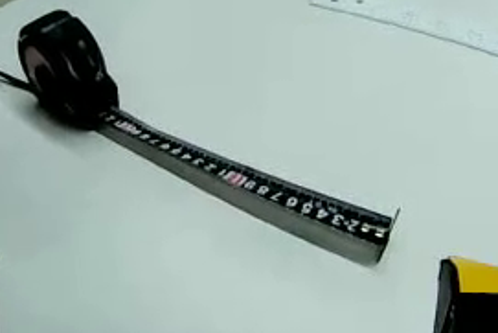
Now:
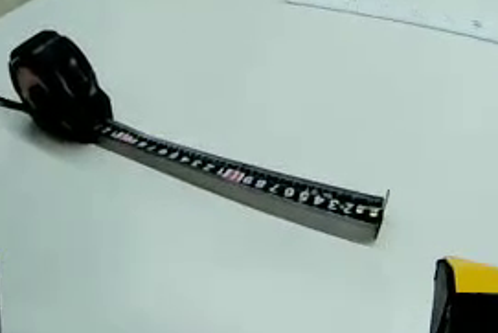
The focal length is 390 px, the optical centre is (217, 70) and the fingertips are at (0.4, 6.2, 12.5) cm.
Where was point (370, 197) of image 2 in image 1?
[377, 216]
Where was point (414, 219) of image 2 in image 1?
[422, 243]
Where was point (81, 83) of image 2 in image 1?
[88, 67]
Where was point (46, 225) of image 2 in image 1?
[38, 211]
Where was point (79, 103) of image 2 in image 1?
[84, 88]
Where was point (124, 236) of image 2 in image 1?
[115, 231]
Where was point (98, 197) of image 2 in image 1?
[97, 188]
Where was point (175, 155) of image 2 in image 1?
[177, 151]
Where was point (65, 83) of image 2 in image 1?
[70, 66]
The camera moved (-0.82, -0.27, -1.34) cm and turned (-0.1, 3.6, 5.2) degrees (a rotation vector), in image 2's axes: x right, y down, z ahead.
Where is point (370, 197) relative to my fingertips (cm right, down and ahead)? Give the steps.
Same point in image 1: (377, 216)
Lens distortion: too large to triangulate
Depth by eye ≈ 21.8 cm
Right of the camera ≈ 9.4 cm
Down from the camera ≈ 7.8 cm
Offset = (right, down, depth) - fingertips = (9.4, 7.8, 21.8) - (0.4, 6.2, 12.5) = (9.0, 1.6, 9.3) cm
Would the fingertips close on that exact spot? no
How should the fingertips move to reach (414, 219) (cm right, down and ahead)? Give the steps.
Same point in image 1: (422, 243)
Lens distortion: too large to triangulate
Depth by eye ≈ 21.1 cm
Right of the camera ≈ 12.4 cm
Down from the camera ≈ 9.5 cm
Offset = (right, down, depth) - fingertips = (12.4, 9.5, 21.1) - (0.4, 6.2, 12.5) = (12.0, 3.3, 8.6) cm
Would the fingertips close on that exact spot? no
